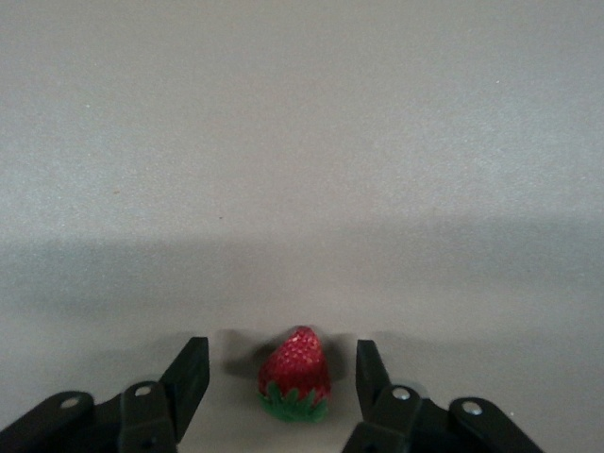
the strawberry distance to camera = 14.0 cm.
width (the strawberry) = 2.8 cm.
